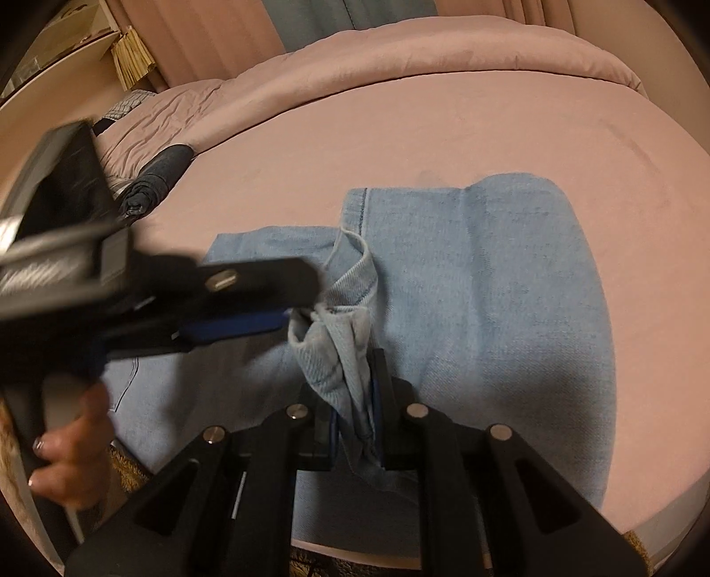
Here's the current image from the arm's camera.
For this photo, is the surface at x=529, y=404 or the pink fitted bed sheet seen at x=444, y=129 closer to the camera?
the surface at x=529, y=404

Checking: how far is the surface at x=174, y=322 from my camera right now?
7.2 centimetres

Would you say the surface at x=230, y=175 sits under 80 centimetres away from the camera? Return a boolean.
true

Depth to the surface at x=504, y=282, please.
11.3 centimetres

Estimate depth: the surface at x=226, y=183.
37.7 centimetres

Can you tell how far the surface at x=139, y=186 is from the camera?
47.2 centimetres

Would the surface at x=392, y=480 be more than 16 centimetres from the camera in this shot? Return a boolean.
false

